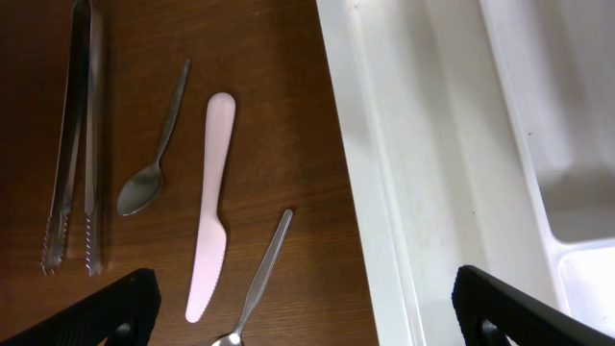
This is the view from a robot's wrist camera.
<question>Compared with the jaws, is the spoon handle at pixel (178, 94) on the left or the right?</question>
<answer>left</answer>
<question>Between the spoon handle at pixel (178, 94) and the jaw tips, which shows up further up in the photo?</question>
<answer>the spoon handle at pixel (178, 94)</answer>
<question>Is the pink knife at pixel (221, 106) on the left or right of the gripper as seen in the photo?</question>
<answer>left</answer>
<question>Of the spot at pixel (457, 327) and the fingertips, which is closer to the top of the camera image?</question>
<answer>the fingertips</answer>
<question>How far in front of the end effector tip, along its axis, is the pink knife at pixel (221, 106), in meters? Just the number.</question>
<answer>0.174</answer>
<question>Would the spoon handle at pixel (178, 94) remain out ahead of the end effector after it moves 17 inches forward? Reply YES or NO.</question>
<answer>NO</answer>
